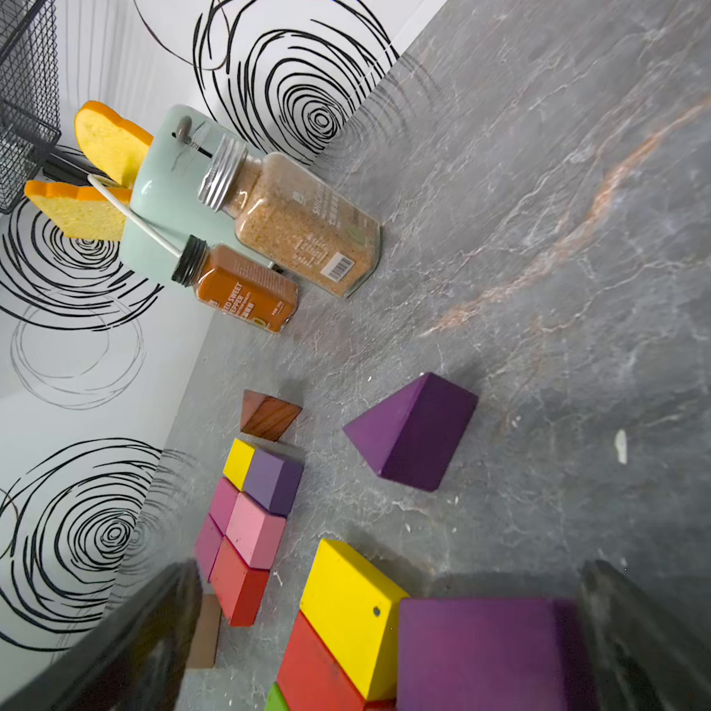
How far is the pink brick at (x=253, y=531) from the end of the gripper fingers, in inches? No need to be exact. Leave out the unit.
7
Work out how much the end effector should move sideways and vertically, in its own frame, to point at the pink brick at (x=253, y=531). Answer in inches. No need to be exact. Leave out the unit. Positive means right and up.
-3, -5
